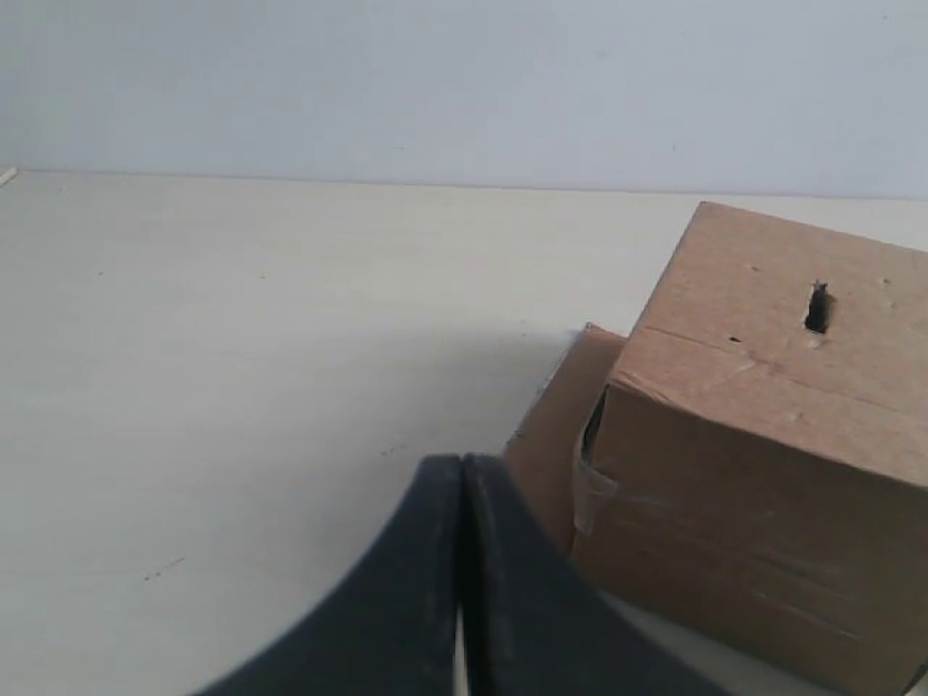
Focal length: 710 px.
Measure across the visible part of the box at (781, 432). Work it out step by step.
True span ≈ 21.2 cm
Edge pixels: (731, 644), (830, 231)
Apparent span = √((830 - 731)² + (644 - 231)²) = 425 px
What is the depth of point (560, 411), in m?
0.408
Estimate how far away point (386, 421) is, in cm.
40.1
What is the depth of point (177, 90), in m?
0.625
